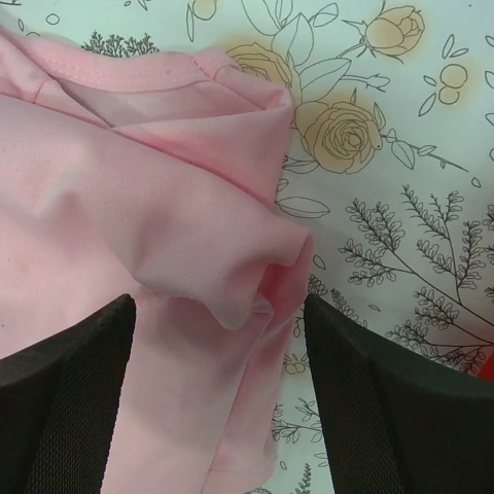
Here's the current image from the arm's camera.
1. how far from the pink cloth at (67, 179) are the gripper tips right now
Roughly is fine.
That's about 3 in.
